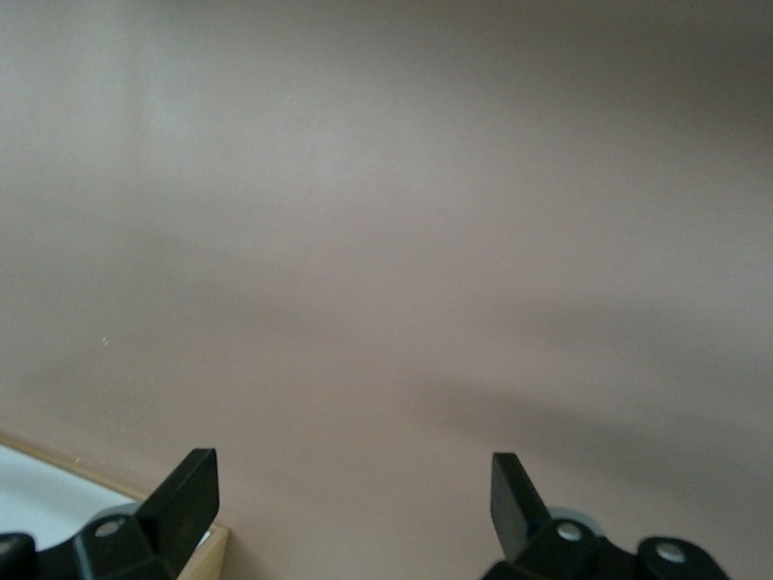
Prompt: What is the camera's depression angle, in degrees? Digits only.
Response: 75

